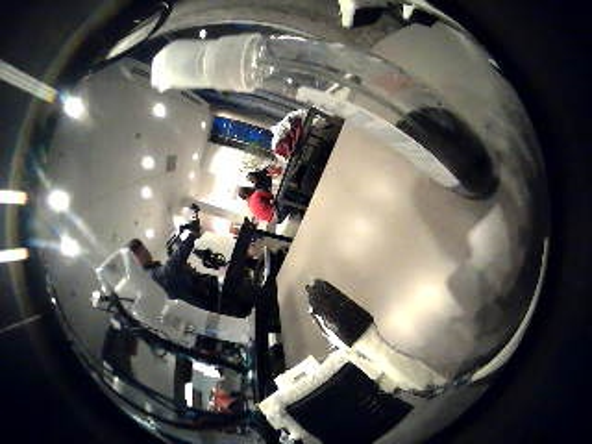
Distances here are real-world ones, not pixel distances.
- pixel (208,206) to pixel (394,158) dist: 6.77 meters
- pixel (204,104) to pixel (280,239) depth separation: 2.63 meters
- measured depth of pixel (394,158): 0.16 meters
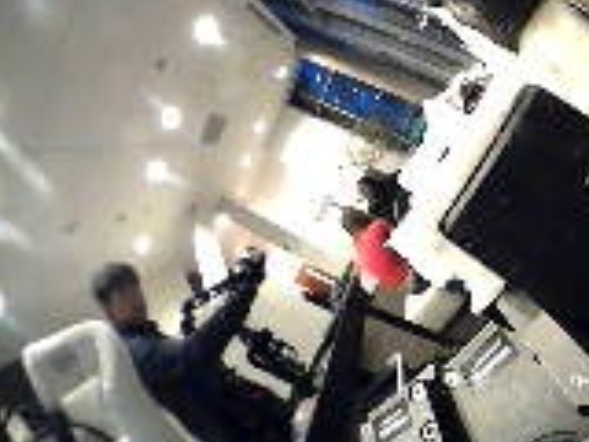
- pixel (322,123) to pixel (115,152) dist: 4.67 meters
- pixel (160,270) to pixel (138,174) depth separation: 1.29 meters
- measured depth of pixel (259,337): 1.29 meters
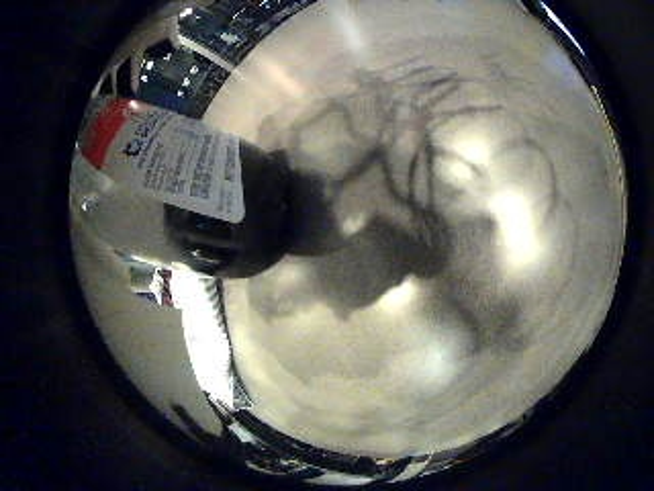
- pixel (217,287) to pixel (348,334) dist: 0.16 meters
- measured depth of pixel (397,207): 0.06 meters
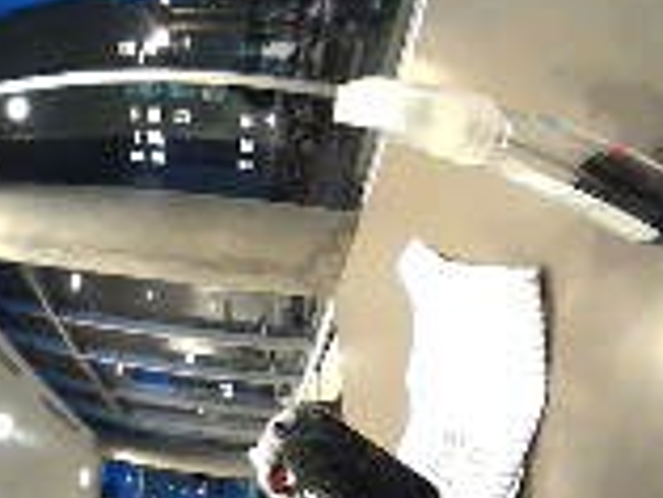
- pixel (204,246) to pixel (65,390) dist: 5.45 meters
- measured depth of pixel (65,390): 4.30 meters
